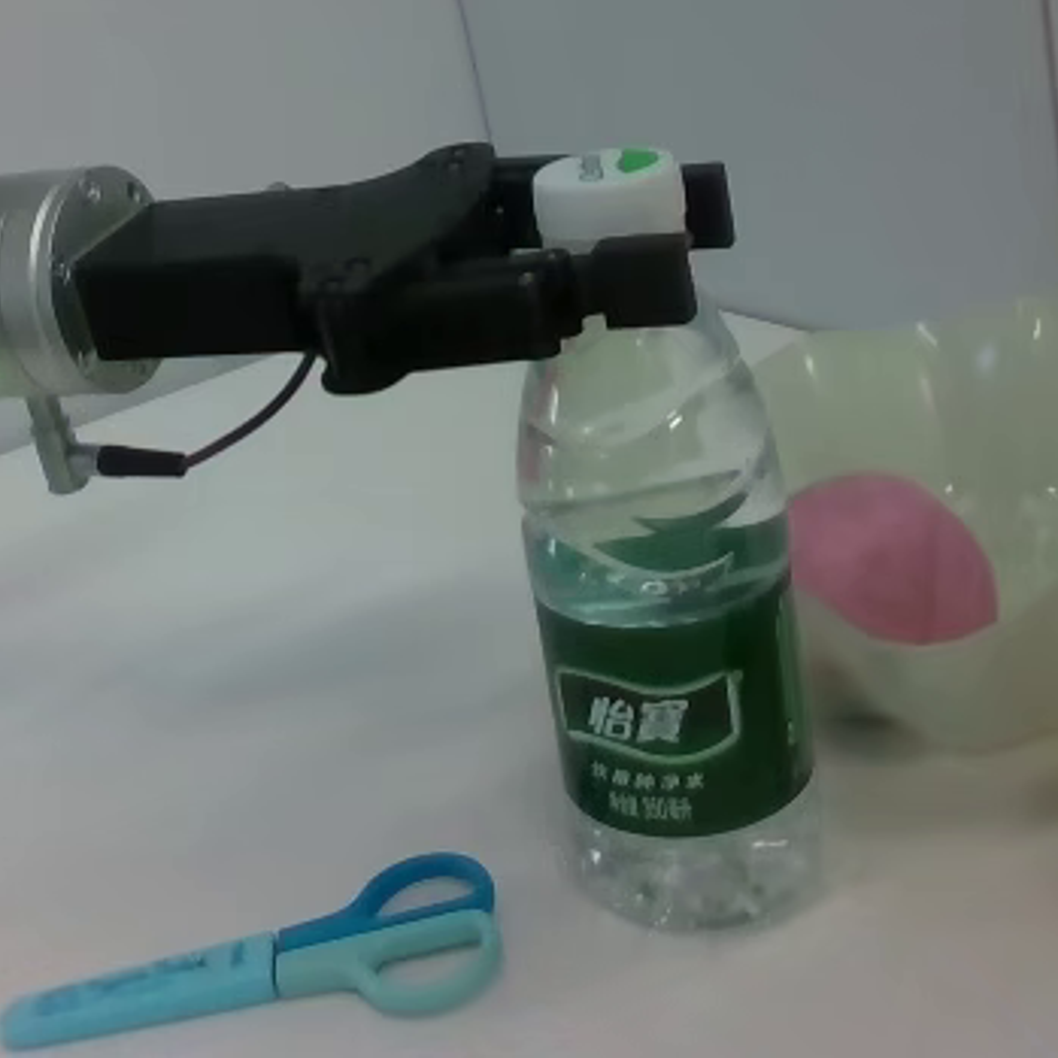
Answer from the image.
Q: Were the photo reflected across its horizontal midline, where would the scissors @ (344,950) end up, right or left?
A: left
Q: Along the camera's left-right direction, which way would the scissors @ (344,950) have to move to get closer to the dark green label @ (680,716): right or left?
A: right
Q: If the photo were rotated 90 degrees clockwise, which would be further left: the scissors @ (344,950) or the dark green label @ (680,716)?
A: the scissors
